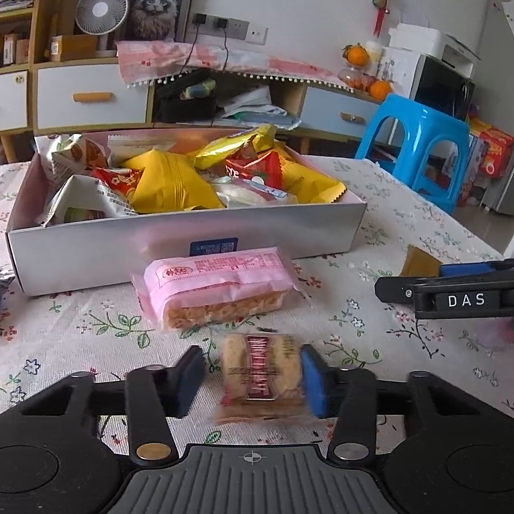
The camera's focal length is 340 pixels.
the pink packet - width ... 38 millimetres.
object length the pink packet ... 85 millimetres.
